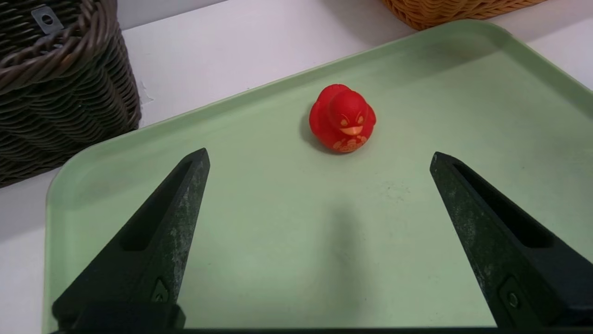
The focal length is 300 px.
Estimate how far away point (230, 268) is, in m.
0.178
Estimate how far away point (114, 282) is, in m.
0.065
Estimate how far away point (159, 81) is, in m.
0.273
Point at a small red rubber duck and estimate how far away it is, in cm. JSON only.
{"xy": [343, 118], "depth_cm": 18.9}
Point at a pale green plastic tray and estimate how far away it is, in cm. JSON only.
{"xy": [326, 246], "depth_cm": 18.1}
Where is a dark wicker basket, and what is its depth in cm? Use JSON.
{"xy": [68, 93], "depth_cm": 16.5}
